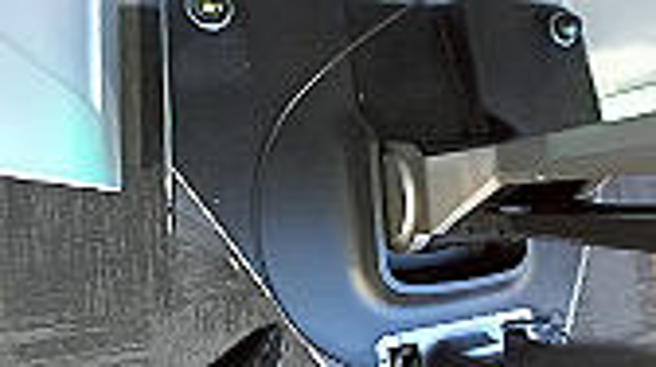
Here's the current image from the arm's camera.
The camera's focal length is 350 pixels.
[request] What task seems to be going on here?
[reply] Unclear, perhaps inserting or removing a part
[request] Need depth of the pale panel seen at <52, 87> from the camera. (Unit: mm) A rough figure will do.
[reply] 354
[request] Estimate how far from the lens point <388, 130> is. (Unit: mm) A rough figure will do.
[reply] 482
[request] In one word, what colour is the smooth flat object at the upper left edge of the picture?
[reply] White
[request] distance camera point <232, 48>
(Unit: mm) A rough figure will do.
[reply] 417
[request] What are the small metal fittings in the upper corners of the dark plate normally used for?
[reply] Fastening things in place
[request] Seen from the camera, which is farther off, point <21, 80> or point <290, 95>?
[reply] point <290, 95>
